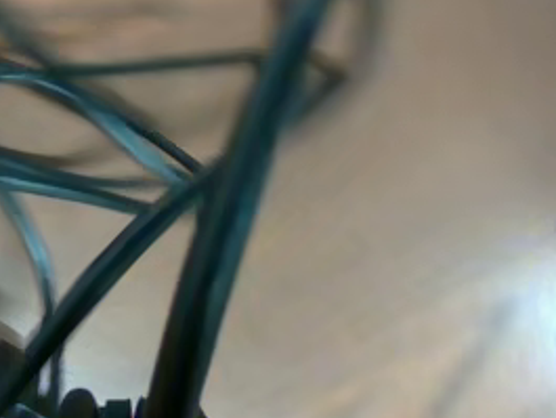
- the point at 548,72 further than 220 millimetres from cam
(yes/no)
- yes
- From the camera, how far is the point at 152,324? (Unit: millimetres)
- 254 millimetres
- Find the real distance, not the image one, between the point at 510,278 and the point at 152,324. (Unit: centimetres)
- 20.1 centimetres
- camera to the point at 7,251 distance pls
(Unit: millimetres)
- 222 millimetres
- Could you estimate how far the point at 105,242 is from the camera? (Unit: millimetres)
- 244 millimetres
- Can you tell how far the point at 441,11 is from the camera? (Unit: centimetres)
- 35.3 centimetres
